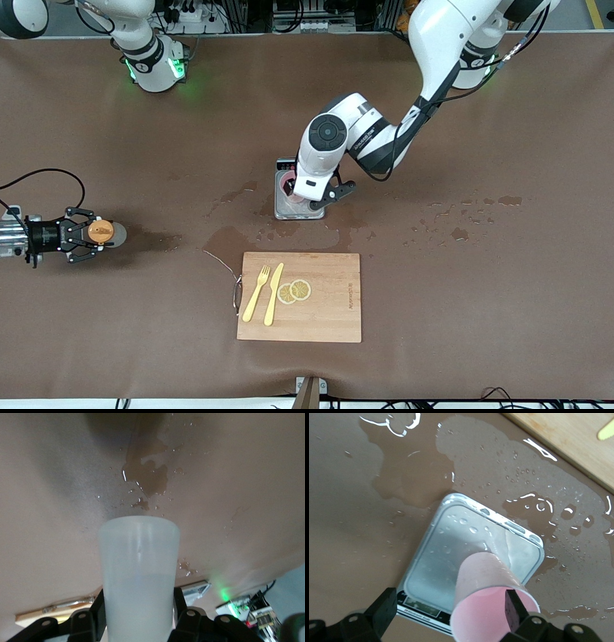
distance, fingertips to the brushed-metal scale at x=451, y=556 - 6.8 cm
